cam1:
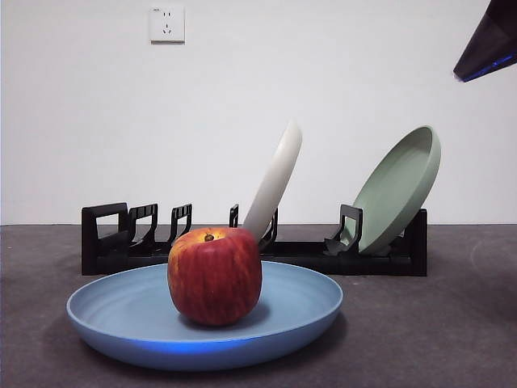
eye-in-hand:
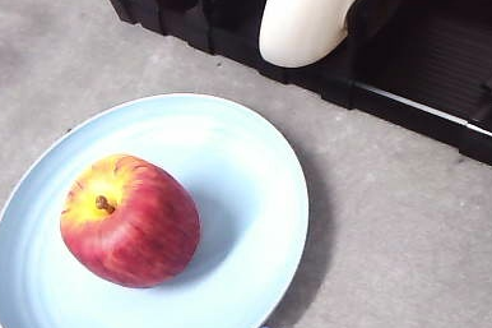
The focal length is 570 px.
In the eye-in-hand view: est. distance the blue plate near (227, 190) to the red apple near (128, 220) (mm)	94
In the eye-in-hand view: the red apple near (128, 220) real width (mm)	75
